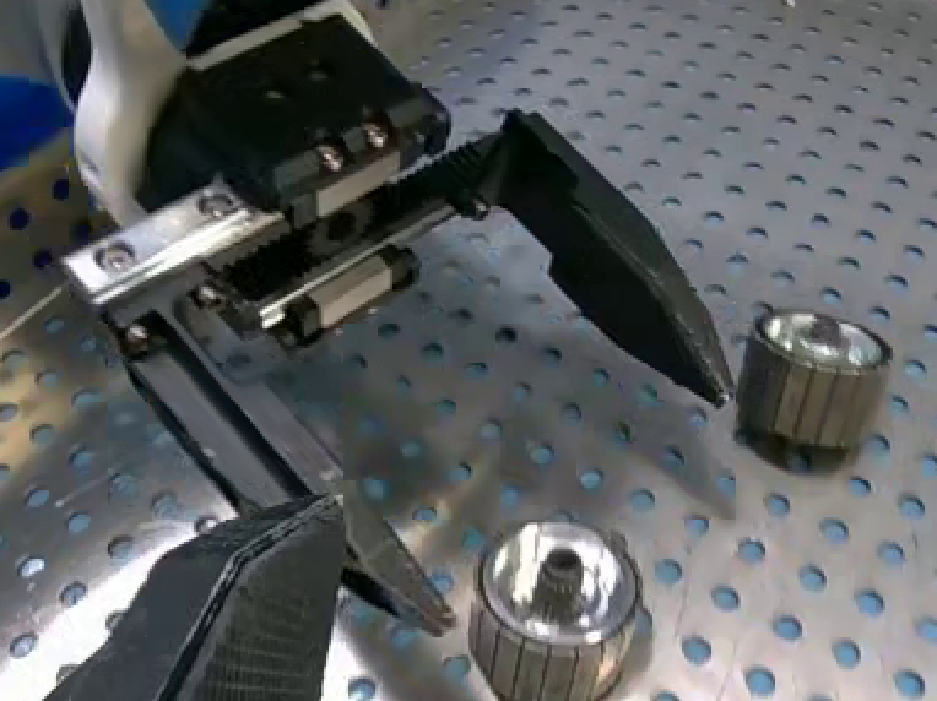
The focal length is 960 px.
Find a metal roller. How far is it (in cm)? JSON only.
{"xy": [815, 368], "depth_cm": 23.7}
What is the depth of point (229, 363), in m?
0.168
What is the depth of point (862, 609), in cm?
22.4
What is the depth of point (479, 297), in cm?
28.8
